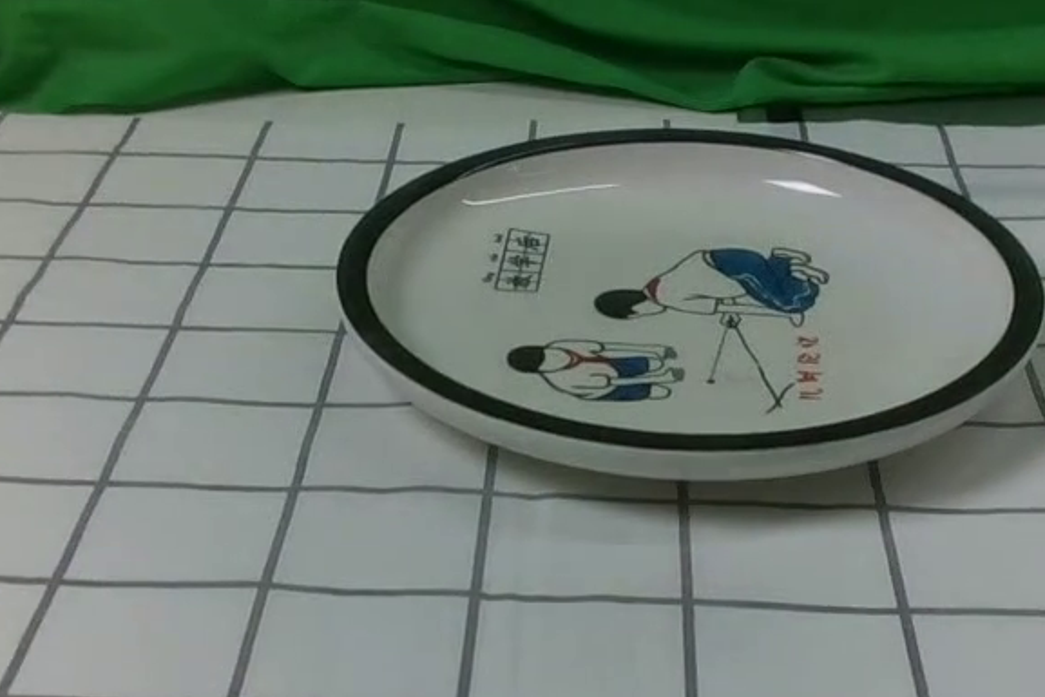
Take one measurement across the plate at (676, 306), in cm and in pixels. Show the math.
Real size: about 18.3 cm
Edges: (341, 305), (1042, 305)
Size in the image = 1042 - 341 = 701 px
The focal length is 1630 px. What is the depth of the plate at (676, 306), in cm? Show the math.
Depth = focal length * real size / size in the image = 1630 * 18.3 / 701 = 42.6 cm
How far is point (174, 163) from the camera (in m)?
0.557
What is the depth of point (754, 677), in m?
0.342
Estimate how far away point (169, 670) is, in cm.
34.4
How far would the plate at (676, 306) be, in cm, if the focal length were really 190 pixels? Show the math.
Depth = focal length * real size / size in the image = 190 * 18.3 / 701 = 5.0 cm
